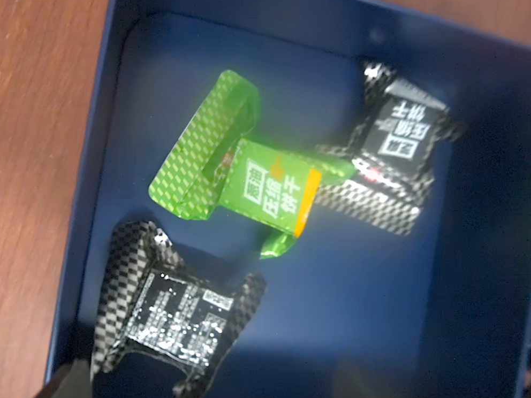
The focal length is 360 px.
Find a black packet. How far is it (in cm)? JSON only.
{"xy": [167, 315], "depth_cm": 16.1}
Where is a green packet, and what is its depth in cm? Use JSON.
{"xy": [220, 168], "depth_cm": 17.3}
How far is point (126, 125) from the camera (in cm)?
17.7
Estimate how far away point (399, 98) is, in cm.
17.7
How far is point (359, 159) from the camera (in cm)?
17.4
